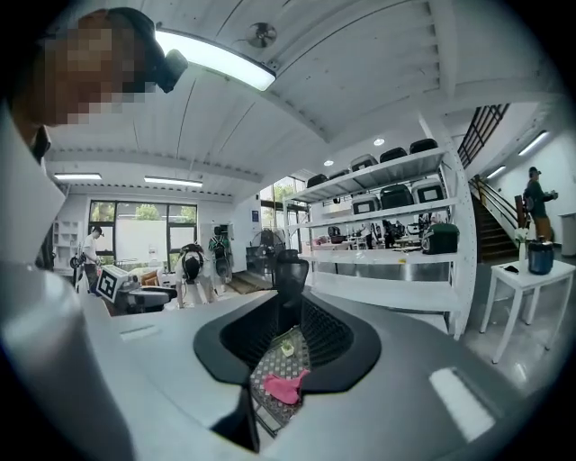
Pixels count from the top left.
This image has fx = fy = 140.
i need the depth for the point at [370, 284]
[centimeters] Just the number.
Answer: 143.8
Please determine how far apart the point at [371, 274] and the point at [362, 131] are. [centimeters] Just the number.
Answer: 308.9
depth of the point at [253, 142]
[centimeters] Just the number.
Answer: 203.2
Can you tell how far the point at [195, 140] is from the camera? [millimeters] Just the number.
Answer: 1704
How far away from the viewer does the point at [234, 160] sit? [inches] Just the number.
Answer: 97.9
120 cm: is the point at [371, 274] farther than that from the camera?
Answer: Yes.
